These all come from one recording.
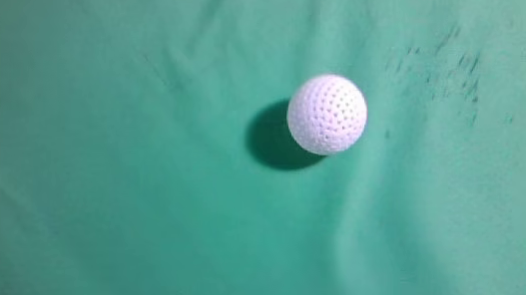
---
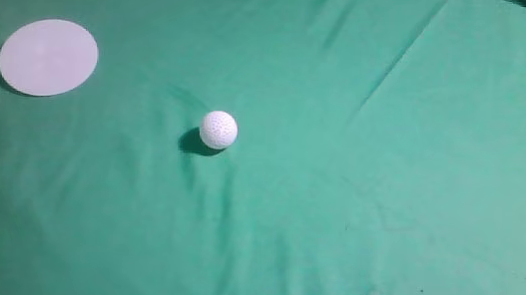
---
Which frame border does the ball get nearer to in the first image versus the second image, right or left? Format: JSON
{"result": "right"}

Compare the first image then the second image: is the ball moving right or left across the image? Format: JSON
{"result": "left"}

